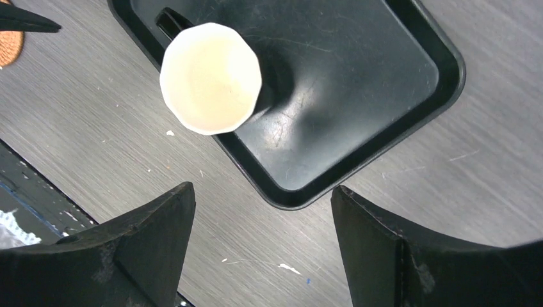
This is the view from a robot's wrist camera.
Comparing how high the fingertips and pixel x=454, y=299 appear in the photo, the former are higher.
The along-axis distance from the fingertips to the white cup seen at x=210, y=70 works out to 11.2 cm.
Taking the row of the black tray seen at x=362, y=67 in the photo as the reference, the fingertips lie below it.
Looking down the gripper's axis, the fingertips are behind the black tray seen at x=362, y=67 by 17.6 cm.
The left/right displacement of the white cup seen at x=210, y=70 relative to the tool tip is 4.3 cm to the left.
